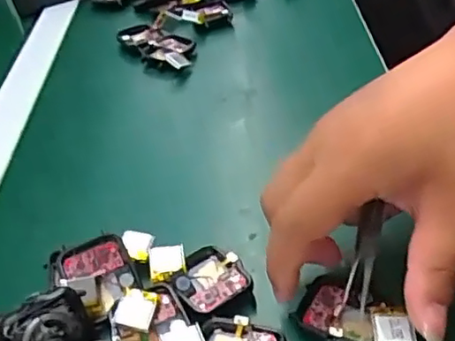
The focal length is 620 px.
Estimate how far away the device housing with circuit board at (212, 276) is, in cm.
33.8
